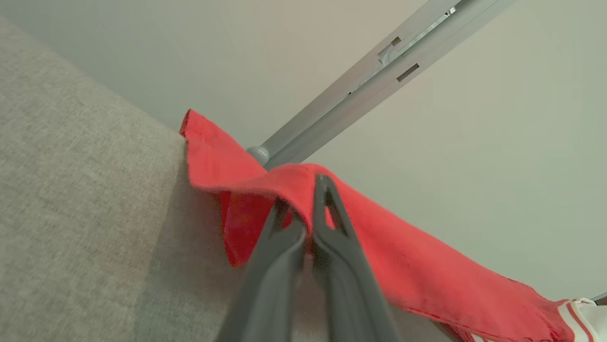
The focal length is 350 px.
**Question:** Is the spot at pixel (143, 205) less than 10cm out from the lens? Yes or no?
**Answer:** no

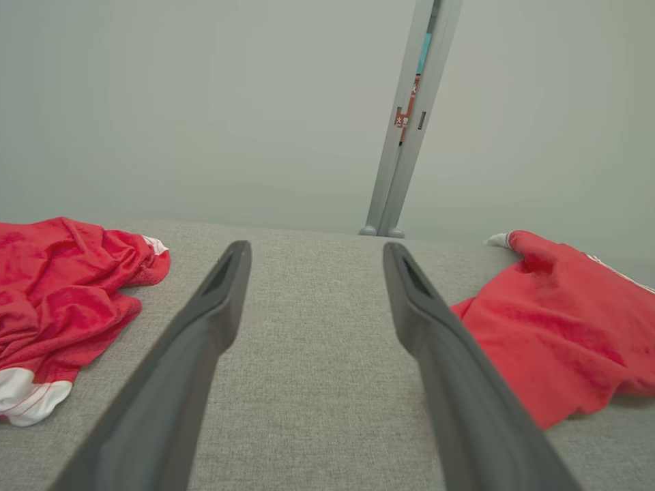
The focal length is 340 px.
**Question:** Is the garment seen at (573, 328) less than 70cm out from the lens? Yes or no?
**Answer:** yes

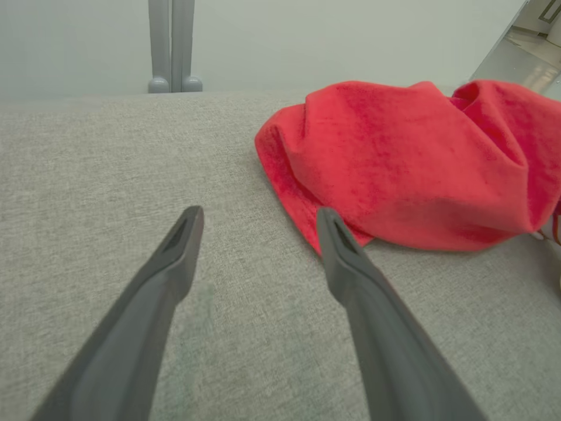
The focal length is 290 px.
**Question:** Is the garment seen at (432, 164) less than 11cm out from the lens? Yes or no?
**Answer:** no

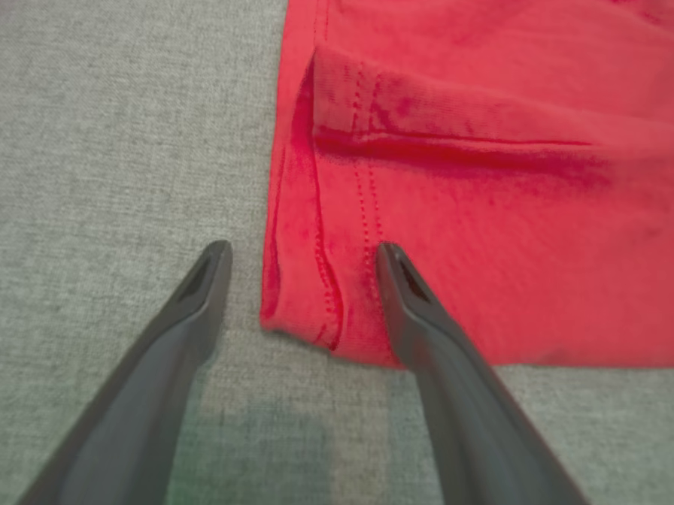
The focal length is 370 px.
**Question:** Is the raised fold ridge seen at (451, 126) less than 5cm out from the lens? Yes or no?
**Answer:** no

